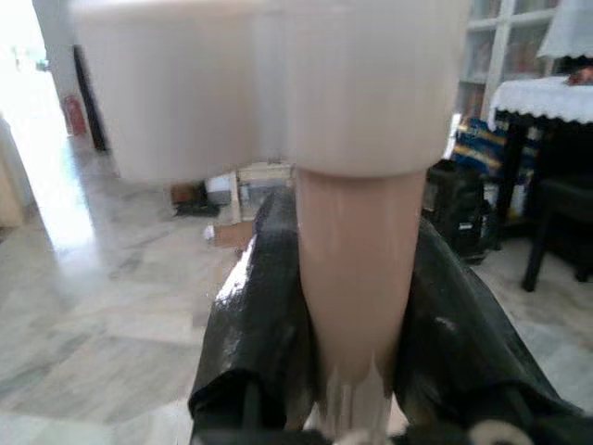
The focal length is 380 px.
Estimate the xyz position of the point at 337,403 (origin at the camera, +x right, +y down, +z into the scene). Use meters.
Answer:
(0.007, 0.034, 0.067)

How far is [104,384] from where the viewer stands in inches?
40.92

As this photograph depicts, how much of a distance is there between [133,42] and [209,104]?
1.7 centimetres

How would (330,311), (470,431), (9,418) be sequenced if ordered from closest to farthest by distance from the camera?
1. (330,311)
2. (470,431)
3. (9,418)

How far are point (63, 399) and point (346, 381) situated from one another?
122.2cm

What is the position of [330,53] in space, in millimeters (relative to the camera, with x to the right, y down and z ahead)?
(6, -29, 65)

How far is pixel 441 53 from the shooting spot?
0.07 m

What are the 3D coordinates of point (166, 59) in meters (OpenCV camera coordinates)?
(-0.025, -0.029, 0.070)

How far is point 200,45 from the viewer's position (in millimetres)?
69

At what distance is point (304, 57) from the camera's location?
7.0cm

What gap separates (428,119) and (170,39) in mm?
51

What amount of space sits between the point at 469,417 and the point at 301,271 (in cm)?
5.4

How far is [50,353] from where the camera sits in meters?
1.14

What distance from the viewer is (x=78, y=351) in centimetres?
115.0

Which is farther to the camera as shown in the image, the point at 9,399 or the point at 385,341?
the point at 9,399

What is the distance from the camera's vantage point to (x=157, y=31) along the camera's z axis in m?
0.07

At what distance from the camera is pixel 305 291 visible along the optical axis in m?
0.06

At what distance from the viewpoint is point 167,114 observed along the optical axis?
7.6 cm

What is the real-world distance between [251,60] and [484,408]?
0.09m

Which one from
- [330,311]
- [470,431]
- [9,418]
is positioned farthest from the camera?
[9,418]

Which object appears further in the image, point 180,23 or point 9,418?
point 9,418

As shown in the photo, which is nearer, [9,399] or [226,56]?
[226,56]
